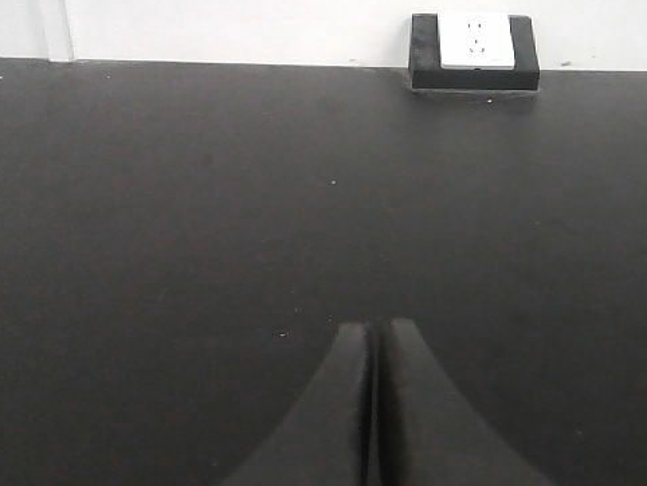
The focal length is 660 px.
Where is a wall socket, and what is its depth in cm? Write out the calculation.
Location: (475, 40)
Edges: (439, 40), (512, 40)
Size in pixels = 512 - 439 = 73 px
True size ≈ 8.6 cm
Depth = focal length * true size / size in pixels = 660 * 8.6 / 73 = 77.8 cm
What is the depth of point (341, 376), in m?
0.093
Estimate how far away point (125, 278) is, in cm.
40.6
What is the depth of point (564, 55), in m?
0.852
